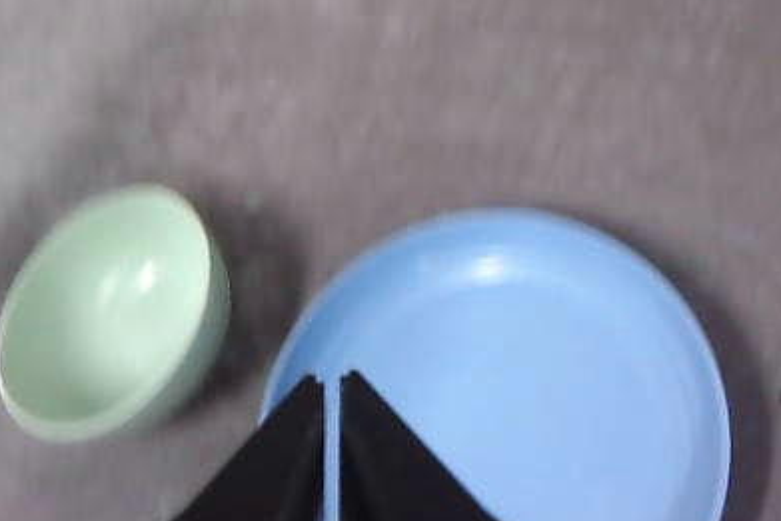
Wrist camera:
**Along the gripper's forward direction, how far do the fingertips have left to the bowl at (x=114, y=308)? Tell me briefly.**
14.3 inches or so.

**Measure the gap from the fingertips to the plate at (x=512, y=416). Tell me briefly.**
Close to 11.1 inches.

**sideways move needed to align with the bowl? Reply in plain English.**
4.9 inches to the left to line up with the bowl.

